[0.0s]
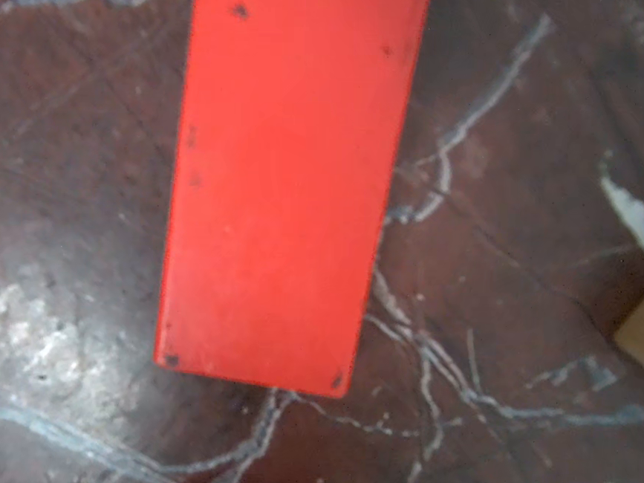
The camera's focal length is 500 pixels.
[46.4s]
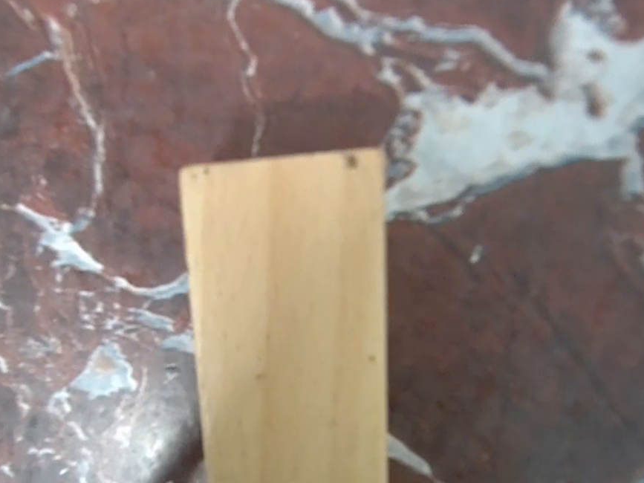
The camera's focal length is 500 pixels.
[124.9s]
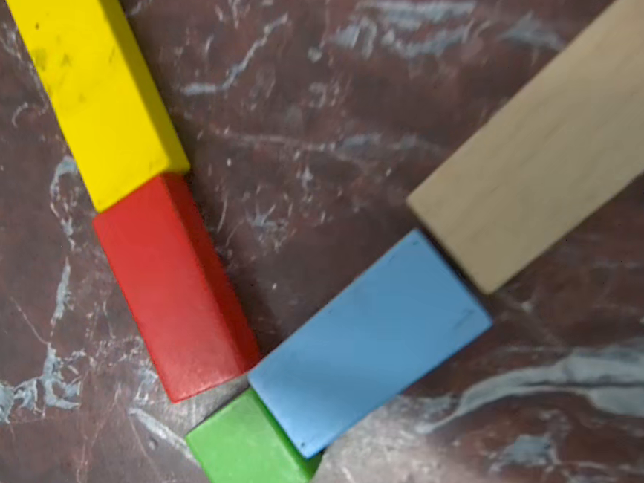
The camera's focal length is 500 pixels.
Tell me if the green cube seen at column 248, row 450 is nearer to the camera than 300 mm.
Yes.
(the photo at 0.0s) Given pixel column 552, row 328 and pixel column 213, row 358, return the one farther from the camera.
Pixel column 552, row 328.
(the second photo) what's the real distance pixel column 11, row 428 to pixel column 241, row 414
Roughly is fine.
About 59 mm apart.
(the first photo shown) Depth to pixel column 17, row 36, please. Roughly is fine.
Estimated at 76 mm.
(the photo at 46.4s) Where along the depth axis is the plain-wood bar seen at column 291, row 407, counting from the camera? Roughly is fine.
Around 75 mm.
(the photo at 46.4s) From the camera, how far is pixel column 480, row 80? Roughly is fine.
It's 83 mm away.
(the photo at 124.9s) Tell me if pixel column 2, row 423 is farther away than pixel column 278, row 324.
Yes.
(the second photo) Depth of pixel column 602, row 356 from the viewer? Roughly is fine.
Somewhere near 87 mm.
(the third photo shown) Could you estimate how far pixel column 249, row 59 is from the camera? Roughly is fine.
That's 153 mm.
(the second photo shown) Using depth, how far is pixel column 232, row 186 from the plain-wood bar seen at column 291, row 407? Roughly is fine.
approx 32 mm
